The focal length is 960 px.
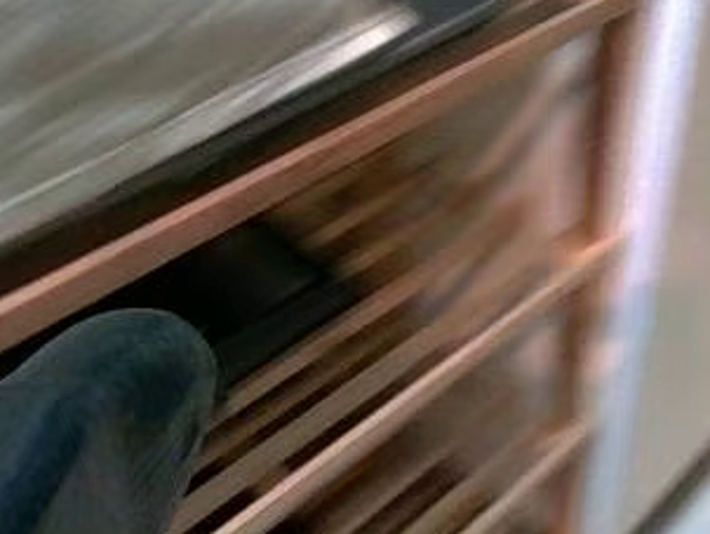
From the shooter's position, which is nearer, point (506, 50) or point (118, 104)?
point (118, 104)

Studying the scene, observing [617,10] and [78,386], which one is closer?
[78,386]

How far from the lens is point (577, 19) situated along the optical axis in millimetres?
515

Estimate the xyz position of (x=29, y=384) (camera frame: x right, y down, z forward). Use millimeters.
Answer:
(-26, 9, 78)

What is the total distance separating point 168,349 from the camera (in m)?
0.092

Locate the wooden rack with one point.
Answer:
(386,262)

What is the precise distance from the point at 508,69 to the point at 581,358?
301mm

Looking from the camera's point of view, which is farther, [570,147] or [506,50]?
[570,147]

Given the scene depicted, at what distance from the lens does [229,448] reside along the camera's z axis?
1.737 ft

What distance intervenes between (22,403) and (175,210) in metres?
0.302

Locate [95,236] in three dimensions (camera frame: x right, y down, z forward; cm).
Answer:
(-9.5, -1.1, 36.1)

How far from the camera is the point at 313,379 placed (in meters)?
0.584

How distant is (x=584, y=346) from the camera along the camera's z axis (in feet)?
2.350

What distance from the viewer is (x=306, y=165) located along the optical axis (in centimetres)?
40.5

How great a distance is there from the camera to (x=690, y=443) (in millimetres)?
905

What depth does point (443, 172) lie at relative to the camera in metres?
0.668

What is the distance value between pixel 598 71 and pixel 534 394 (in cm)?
28.6

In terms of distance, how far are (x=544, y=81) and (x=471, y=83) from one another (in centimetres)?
14.2
